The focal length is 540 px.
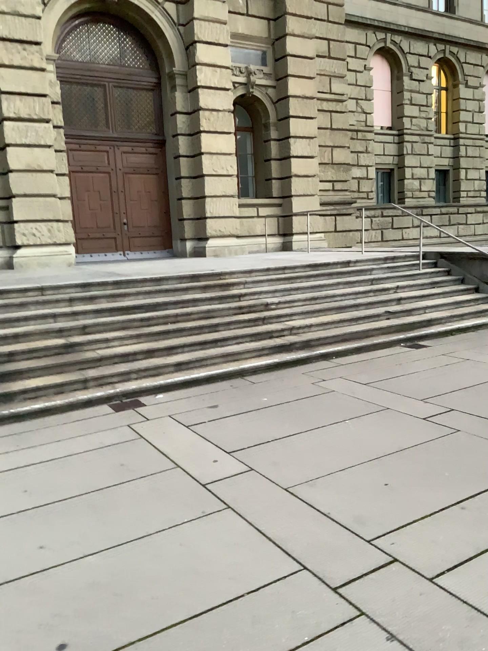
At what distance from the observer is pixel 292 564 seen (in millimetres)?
2633

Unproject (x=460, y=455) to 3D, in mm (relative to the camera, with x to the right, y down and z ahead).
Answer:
(1547, 974, 3844)

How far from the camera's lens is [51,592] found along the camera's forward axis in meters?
2.54

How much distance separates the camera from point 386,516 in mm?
3045

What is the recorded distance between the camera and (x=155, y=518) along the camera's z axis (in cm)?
315

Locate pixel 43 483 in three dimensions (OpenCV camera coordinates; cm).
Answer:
(-138, 114, 374)

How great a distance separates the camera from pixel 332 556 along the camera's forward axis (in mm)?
2680

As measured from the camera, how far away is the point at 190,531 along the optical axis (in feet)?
9.82

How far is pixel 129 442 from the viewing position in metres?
4.44

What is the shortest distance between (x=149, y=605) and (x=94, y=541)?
0.68 m

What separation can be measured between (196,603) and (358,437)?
221 cm

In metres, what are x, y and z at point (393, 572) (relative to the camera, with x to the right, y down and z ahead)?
(0.71, 1.19, 2.54)

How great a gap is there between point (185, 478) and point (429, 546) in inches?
65.0

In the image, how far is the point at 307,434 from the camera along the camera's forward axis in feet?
14.4

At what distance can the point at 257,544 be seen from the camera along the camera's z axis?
111 inches
